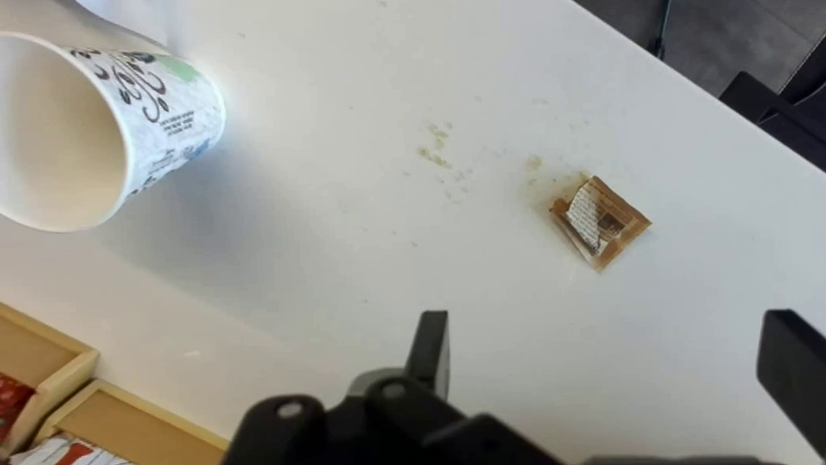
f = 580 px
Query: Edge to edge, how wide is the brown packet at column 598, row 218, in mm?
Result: About 48 mm, judging by the image.
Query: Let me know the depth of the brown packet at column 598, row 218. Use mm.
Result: 366 mm, roughly.
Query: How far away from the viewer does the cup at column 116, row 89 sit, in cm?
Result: The camera is 25.6 cm from the cup at column 116, row 89.
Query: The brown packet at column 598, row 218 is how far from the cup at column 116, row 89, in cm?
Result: Estimated: 26.0 cm.
